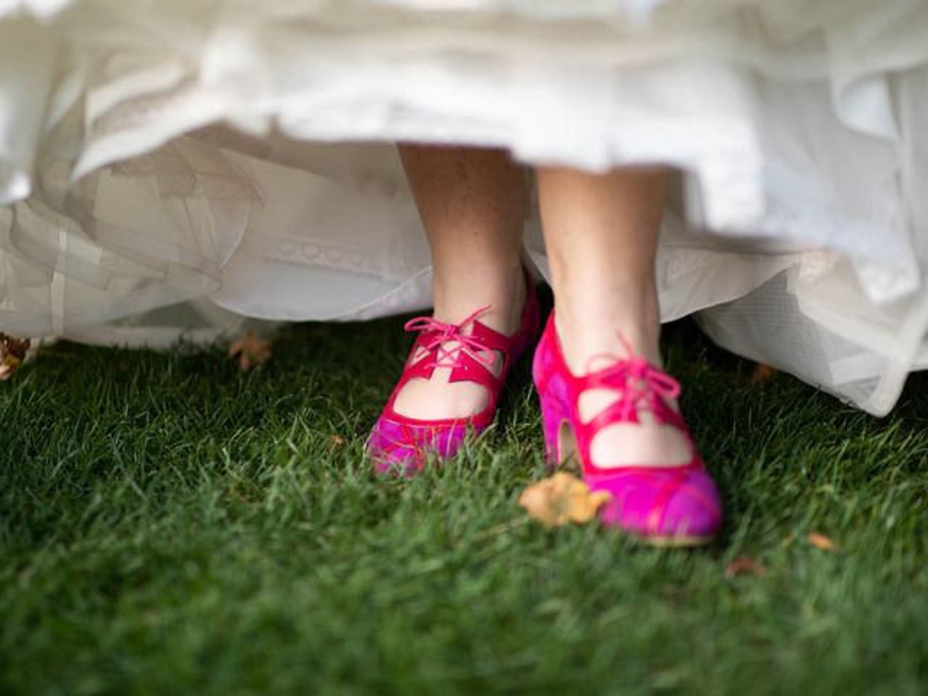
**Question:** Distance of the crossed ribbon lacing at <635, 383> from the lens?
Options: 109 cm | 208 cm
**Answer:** 109 cm

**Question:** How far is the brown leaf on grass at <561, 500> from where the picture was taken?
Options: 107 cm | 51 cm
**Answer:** 107 cm

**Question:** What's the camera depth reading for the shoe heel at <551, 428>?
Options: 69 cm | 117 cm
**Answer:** 117 cm

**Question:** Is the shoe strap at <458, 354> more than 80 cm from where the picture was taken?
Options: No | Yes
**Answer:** Yes

